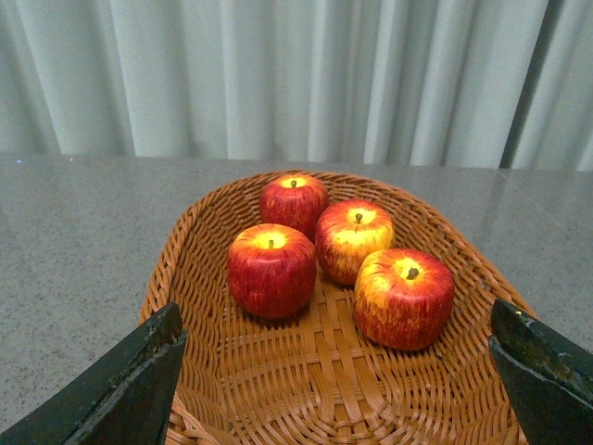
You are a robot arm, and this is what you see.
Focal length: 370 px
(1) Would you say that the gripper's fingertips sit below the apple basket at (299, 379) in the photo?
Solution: no
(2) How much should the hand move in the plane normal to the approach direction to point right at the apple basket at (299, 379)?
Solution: 0.006 m left / 0.143 m down
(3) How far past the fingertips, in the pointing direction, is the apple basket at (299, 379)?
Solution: 0.087 m
